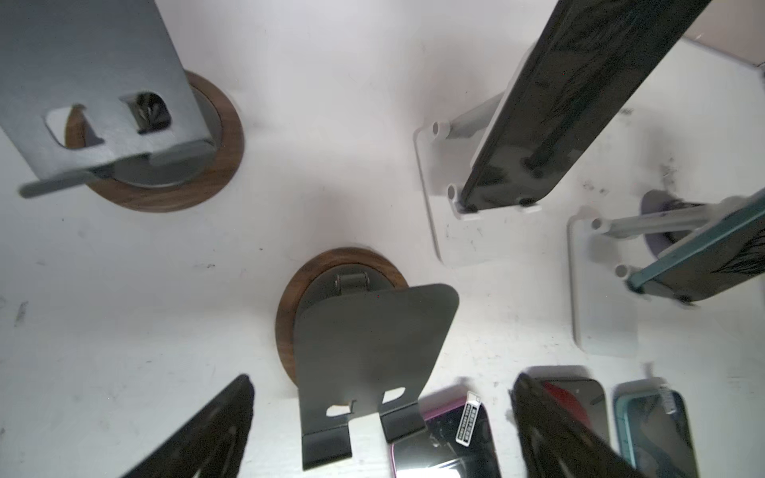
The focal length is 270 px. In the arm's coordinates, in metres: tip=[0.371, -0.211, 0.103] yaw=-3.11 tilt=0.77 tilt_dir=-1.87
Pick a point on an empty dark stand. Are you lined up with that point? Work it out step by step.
Empty dark stand: pixel (364, 351)
Spot straight below the gripper: (364, 370)
Error right in the image ~ -0.002 m
Error up in the image ~ 0.008 m
Image right, in the arm's axes = (cos(yaw), sin(yaw)) = (cos(-3.11), sin(-3.11)) = (-1.000, -0.032)
Image up, in the arm's axes = (-sin(yaw), cos(yaw)) = (0.032, -1.000)
Move = error right * image right + error up * image up = -0.002 * (-1.000, -0.032) + 0.008 * (0.032, -1.000) = (0.002, -0.008) m
New position = tip + move = (0.371, -0.211) + (0.002, -0.008) = (0.373, -0.219) m
Length of the move = sqrt(0.002**2 + (-0.008)**2) = 0.008 m
Lined up (within 0.02 m)? 0.008 < 0.02, so yes
